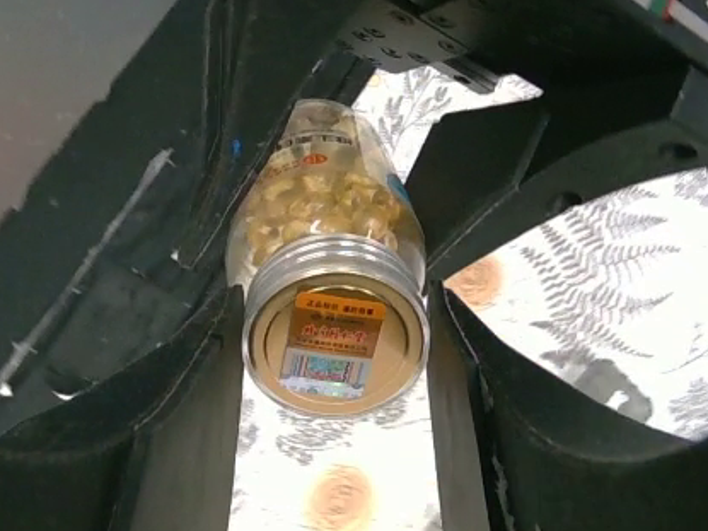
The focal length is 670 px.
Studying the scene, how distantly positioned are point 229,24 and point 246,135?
36 millimetres

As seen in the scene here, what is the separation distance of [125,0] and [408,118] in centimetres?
19.6

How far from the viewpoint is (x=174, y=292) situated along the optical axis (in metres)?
0.377

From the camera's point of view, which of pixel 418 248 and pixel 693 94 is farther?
pixel 418 248

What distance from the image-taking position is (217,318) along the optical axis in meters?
0.123

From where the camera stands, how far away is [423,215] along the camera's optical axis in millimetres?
193

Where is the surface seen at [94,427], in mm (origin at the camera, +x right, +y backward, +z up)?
(-29, -76, -18)

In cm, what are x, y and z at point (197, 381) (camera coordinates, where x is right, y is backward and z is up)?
(-2.2, -9.5, -1.6)

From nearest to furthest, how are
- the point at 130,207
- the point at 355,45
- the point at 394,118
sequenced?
the point at 355,45, the point at 130,207, the point at 394,118

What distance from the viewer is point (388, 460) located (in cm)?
36.9

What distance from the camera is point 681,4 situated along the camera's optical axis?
0.127 metres

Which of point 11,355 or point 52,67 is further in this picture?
point 52,67

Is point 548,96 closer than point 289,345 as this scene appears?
No

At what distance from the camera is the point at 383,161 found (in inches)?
7.28

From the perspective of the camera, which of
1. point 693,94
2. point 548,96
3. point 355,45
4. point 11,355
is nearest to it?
point 693,94

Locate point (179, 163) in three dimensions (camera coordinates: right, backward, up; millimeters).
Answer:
(-103, -393, 61)

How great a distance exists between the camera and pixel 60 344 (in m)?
0.362

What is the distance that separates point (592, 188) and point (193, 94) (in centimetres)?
30.3

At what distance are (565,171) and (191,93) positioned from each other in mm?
303

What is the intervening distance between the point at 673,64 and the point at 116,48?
14.16 inches

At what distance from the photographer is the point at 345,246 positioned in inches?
5.58

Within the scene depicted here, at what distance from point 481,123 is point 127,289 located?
25.4 centimetres

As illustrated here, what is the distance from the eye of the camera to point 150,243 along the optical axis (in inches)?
15.01
